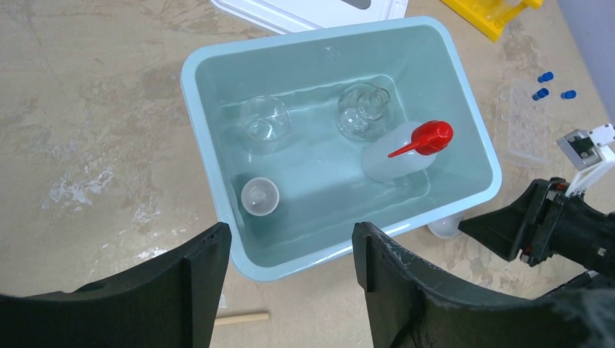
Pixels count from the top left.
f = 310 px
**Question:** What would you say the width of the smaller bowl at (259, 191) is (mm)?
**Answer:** 44 mm

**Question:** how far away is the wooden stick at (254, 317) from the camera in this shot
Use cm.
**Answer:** 37.4 cm

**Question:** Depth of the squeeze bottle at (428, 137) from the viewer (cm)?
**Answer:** 31.9 cm

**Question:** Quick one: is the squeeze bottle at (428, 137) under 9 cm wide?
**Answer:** Yes

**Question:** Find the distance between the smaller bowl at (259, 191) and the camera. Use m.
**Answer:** 0.374 m

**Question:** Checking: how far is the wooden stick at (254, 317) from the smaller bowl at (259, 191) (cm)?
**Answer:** 15.1 cm

